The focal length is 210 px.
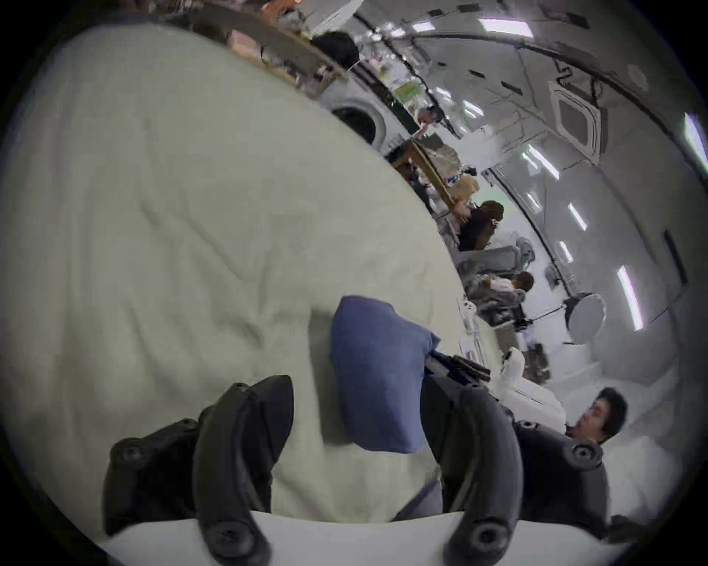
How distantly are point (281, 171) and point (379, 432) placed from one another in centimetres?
30.6

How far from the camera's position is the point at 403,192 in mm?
819

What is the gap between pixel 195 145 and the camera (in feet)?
0.48

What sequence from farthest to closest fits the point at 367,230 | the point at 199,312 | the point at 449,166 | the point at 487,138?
the point at 487,138 > the point at 449,166 > the point at 367,230 > the point at 199,312

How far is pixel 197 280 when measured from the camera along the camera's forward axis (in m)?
0.12

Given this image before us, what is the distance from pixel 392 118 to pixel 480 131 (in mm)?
6364

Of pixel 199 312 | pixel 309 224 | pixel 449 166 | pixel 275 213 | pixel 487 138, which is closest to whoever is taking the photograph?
pixel 199 312

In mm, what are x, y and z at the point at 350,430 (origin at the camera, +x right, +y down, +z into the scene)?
(-3, 126, 151)

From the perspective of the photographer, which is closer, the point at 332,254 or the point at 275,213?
the point at 275,213

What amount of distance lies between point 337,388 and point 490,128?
25.060 ft

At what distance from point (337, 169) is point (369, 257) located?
0.681 feet

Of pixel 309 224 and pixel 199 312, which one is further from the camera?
pixel 309 224

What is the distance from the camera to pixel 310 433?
0.442ft

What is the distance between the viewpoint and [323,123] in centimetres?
48.7

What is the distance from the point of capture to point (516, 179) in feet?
18.83

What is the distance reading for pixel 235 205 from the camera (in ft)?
0.55

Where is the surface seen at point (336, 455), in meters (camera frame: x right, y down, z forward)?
(-0.015, 0.147, 0.140)

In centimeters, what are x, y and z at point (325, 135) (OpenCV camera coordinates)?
(-7.4, -37.6, 44.2)

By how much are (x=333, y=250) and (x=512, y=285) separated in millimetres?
2162

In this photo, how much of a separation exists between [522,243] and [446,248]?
689 mm

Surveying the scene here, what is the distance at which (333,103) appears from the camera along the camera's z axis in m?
0.86

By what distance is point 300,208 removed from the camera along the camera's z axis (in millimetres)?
239

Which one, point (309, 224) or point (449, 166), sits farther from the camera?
point (449, 166)
